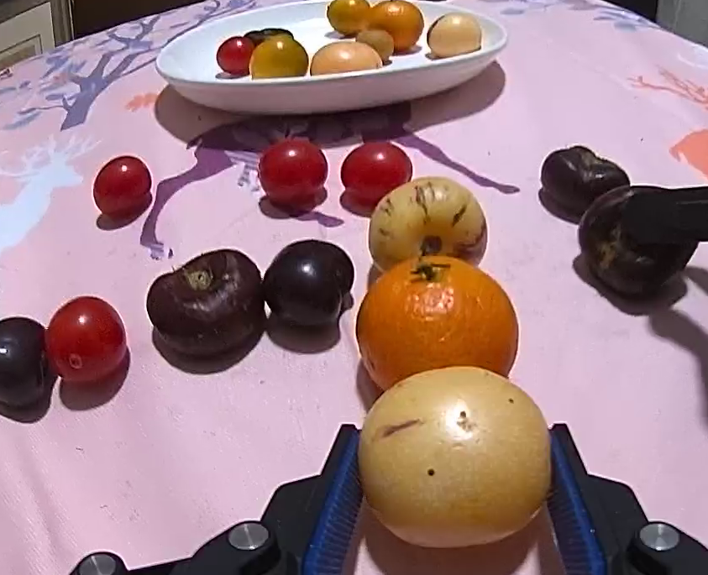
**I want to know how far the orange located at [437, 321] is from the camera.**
~12.9 centimetres

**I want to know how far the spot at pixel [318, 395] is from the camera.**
~15.6 centimetres

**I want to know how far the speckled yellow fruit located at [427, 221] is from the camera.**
~16.6 centimetres

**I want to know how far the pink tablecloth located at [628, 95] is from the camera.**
~32.1 centimetres

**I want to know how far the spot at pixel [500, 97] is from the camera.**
~31.6 centimetres

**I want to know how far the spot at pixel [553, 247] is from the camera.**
~20.0 centimetres

